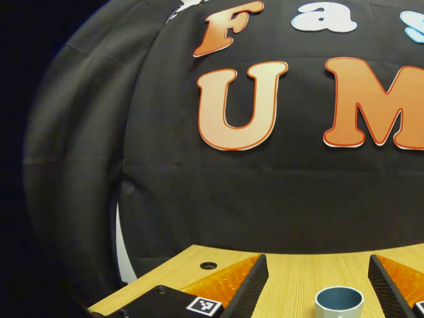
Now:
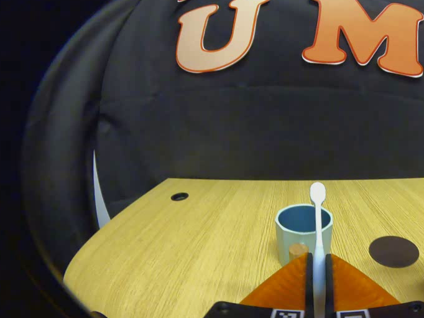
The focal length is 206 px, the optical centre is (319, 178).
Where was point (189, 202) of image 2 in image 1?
[219, 272]
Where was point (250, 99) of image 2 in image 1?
[273, 182]
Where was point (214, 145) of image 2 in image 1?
[241, 221]
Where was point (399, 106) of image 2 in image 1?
[417, 180]
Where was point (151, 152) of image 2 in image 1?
[179, 218]
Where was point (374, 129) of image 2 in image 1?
[393, 206]
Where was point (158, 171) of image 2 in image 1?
[184, 237]
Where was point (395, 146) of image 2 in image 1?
[413, 218]
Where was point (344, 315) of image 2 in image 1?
on the gripper
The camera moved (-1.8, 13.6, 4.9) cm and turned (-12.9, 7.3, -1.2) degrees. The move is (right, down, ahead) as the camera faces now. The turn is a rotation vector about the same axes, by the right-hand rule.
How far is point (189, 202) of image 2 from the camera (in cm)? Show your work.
In image 1: (219, 272)
Lens distortion: too large to triangulate
Depth ≈ 50.3 cm
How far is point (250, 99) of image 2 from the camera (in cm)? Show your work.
In image 1: (273, 182)
Lens distortion: too large to triangulate
Depth ≈ 54.9 cm
